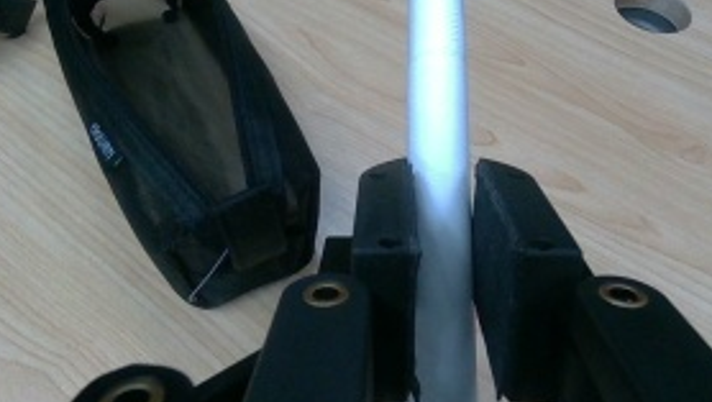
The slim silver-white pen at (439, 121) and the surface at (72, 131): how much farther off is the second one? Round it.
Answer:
18 cm
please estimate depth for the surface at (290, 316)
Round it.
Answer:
7 cm
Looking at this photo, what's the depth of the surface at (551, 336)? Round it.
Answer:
8 cm
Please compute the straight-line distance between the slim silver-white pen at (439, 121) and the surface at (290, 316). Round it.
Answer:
6 cm
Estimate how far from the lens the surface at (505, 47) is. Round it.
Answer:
33 cm
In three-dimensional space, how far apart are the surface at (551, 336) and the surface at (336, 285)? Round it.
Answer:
3 cm
